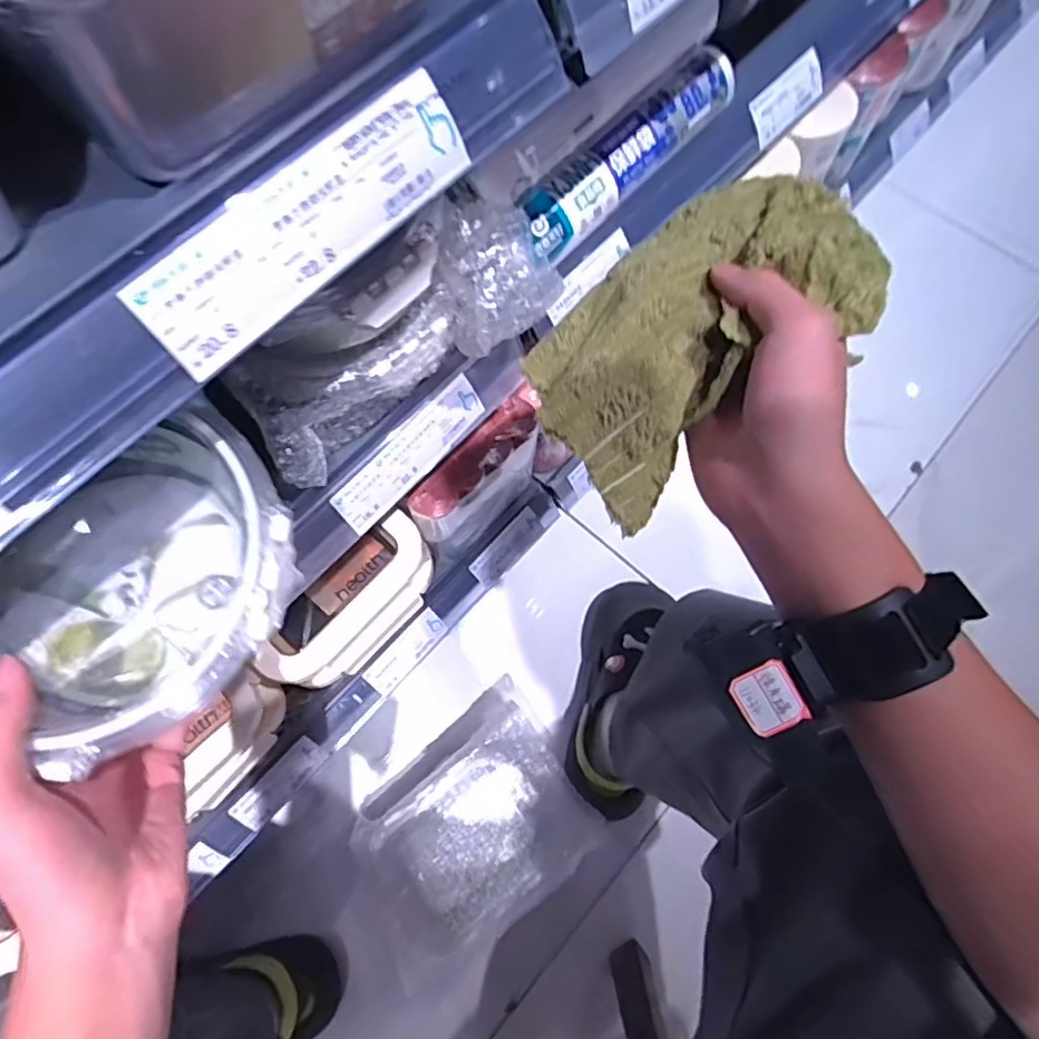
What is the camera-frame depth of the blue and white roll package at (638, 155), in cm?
45.8
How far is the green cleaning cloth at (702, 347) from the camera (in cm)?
29.9
